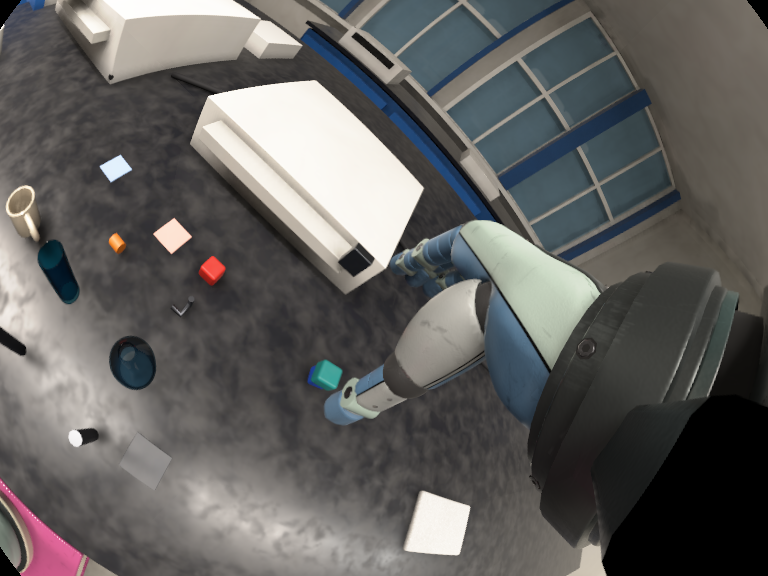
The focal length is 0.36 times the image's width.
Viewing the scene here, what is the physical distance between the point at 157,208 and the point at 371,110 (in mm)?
1195

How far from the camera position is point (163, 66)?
418mm

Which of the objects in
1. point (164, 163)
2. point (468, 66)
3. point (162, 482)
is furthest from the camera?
point (468, 66)

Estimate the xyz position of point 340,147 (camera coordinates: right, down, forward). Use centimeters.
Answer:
(-10.3, -33.4, 60.1)

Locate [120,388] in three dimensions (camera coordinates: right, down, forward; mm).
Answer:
(-353, 134, 237)

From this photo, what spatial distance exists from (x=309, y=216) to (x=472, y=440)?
731mm

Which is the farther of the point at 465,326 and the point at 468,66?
the point at 468,66

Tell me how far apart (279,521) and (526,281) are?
0.475 m

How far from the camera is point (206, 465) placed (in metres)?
0.279

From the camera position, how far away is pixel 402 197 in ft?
2.314

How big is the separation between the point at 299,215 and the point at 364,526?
0.581 meters

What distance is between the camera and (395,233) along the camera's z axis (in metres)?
0.604

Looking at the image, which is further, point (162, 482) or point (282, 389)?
point (282, 389)

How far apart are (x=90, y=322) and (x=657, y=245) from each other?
493.2cm

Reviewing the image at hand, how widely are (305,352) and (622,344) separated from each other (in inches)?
19.51

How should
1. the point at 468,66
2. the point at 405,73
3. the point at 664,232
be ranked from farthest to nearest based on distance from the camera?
the point at 664,232 → the point at 468,66 → the point at 405,73

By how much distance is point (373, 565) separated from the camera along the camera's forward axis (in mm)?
345

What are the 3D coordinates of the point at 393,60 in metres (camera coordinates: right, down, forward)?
(0.083, -1.981, 1.866)

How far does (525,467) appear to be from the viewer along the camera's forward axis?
0.868 metres

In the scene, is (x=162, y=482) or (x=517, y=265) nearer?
(x=517, y=265)

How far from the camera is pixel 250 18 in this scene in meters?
0.510

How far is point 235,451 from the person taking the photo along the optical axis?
319 mm

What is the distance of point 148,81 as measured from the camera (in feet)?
1.275
